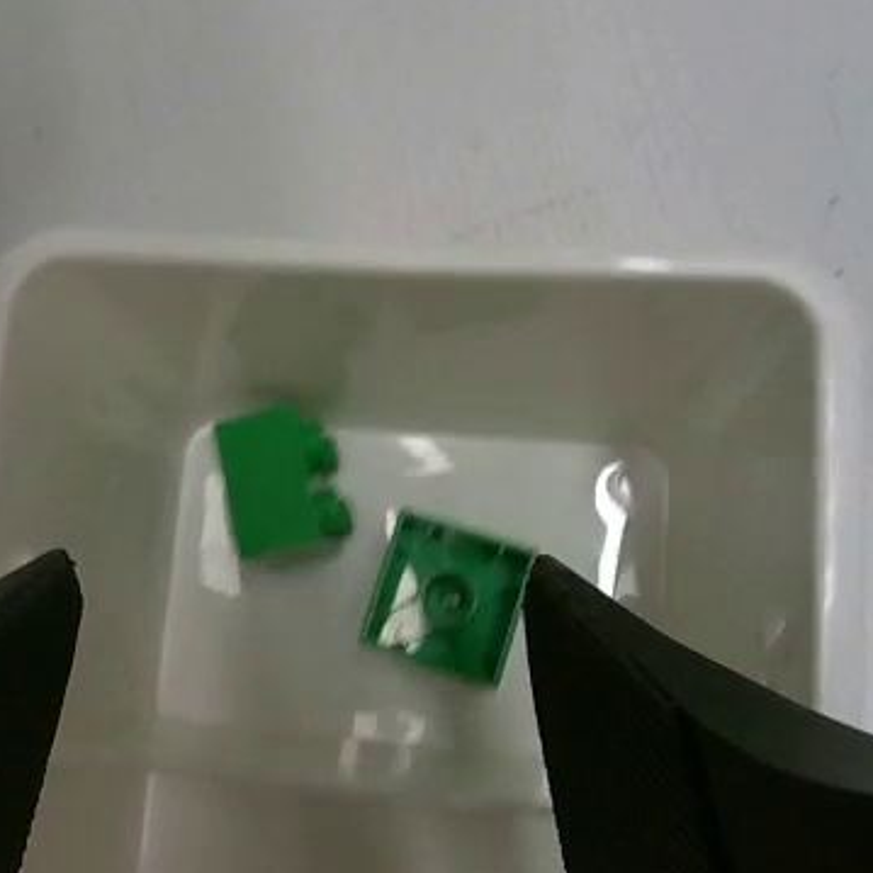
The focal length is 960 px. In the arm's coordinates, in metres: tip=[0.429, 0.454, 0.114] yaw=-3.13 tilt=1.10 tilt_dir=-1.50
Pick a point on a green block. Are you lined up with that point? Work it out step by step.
Green block: at (443, 614)
Going straight down, the gripper lands at: (357, 612)
Gap right in the image ≈ 0.021 m
Gap up in the image ≈ -0.001 m
Image right, in the arm's axes = (cos(yaw), sin(yaw)) = (cos(-3.13), sin(-3.13)) = (-1.000, -0.012)
Image up, in the arm's axes = (-sin(yaw), cos(yaw)) = (0.012, -1.000)
Move = gap right × image right + gap up × image up = 0.021 × (-1.000, -0.012) + (-0.001) × (0.012, -1.000) = (-0.021, 0.001) m
Target = tip + move = (0.429, 0.454) + (-0.021, 0.001) = (0.408, 0.455) m
Distance to move = √((-0.021)² + 0.001²) = 0.021 m
Lined up (within 0.02 m)? 0.021 ≥ 0.02, so no
